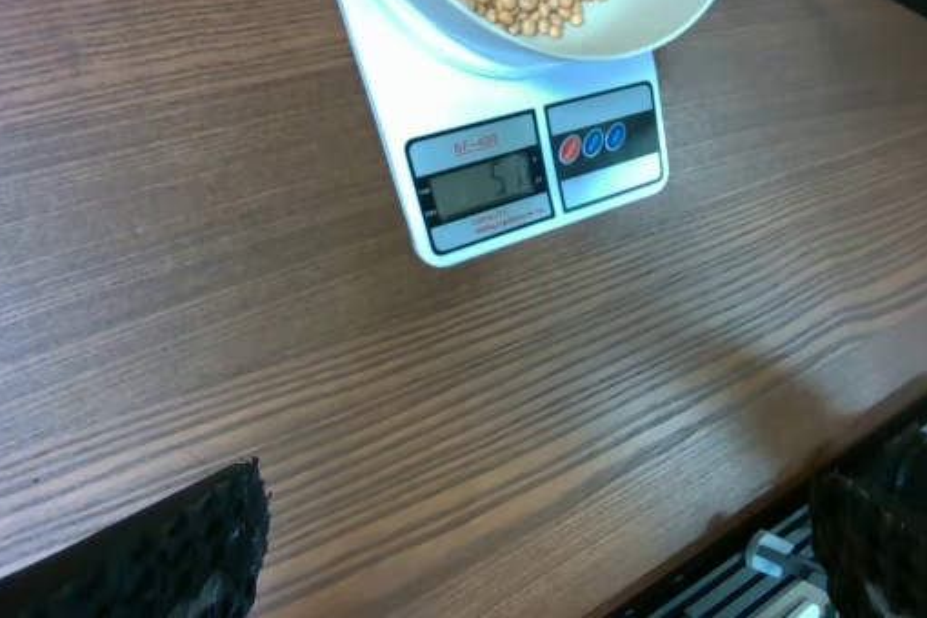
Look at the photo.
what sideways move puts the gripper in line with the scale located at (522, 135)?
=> Left: 1.5 centimeters
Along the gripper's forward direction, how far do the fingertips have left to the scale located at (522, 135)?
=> Approximately 22.2 centimeters
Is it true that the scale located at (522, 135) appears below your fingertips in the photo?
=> No
